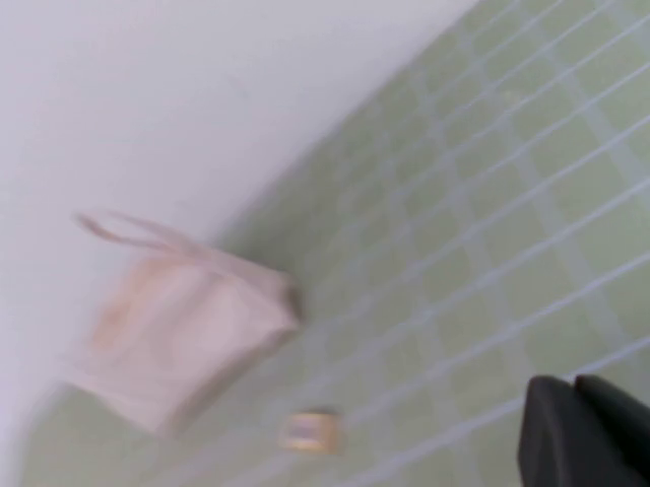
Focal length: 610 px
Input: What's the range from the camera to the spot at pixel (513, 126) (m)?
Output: 0.428 metres.
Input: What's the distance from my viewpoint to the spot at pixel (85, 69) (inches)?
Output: Somewhere near 21.8 inches.
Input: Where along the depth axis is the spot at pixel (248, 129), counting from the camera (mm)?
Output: It's 612 millimetres away.
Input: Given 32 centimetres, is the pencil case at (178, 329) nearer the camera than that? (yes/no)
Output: no
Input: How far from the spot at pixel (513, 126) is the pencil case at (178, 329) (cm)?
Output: Just about 29.0 centimetres.
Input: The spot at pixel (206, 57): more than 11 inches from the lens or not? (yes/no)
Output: yes
